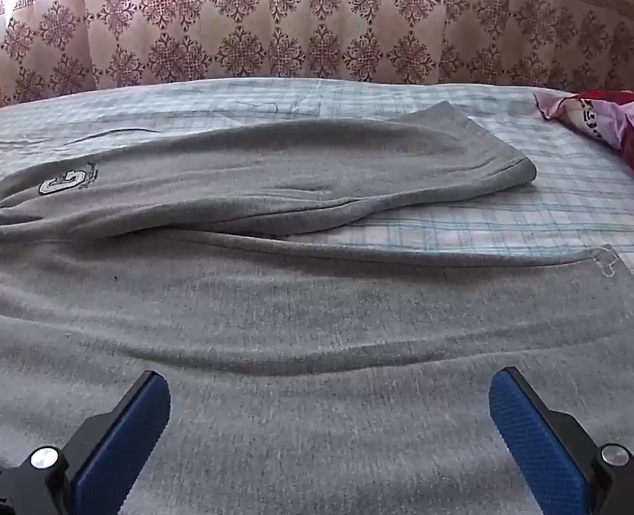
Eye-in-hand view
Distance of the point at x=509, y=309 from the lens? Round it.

11 in

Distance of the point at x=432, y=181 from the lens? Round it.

16 in

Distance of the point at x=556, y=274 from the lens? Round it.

12 in

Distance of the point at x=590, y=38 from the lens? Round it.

31 in

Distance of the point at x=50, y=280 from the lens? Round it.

12 in

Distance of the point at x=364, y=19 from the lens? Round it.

31 in

